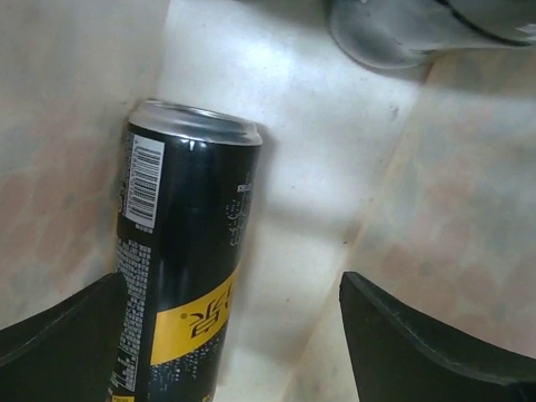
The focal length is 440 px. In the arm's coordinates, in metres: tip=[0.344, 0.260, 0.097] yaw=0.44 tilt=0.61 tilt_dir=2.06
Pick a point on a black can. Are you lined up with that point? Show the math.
Black can: at (192, 156)
Spot straight below the gripper: (237, 245)
Offset right in the picture ≈ -0.015 m
Offset up in the picture ≈ 0.040 m
Picture right, in the arm's axes = (cos(yaw), sin(yaw)) = (cos(0.44), sin(0.44)) = (0.905, 0.426)
Picture up, in the arm's axes = (-sin(yaw), cos(yaw)) = (-0.426, 0.905)
Move = offset right * picture right + offset up * picture up = -0.015 * (0.905, 0.426) + 0.040 * (-0.426, 0.905) = (-0.031, 0.030) m
New position = tip + move = (0.344, 0.260) + (-0.031, 0.030) = (0.313, 0.290) m
Length of the move = sqrt((-0.031)^2 + 0.030^2) = 0.043 m
Lined up (within 0.02 m)? 0.043 >= 0.02, so no
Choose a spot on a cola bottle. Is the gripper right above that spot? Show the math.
Cola bottle: at (399, 10)
Spot straight below the gripper: (237, 245)
Offset right in the picture ≈ 0.046 m
Offset up in the picture ≈ 0.082 m
Picture right, in the arm's axes = (cos(yaw), sin(yaw)) = (cos(0.44), sin(0.44)) = (0.905, 0.426)
Picture up, in the arm's axes = (-sin(yaw), cos(yaw)) = (-0.426, 0.905)
Move = offset right * picture right + offset up * picture up = 0.046 * (0.905, 0.426) + 0.082 * (-0.426, 0.905) = (0.007, 0.094) m
New position = tip + move = (0.344, 0.260) + (0.007, 0.094) = (0.351, 0.354) m
Length of the move = sqrt(0.007^2 + 0.094^2) = 0.094 m
Lined up (within 0.02 m)? 0.094 >= 0.02, so no
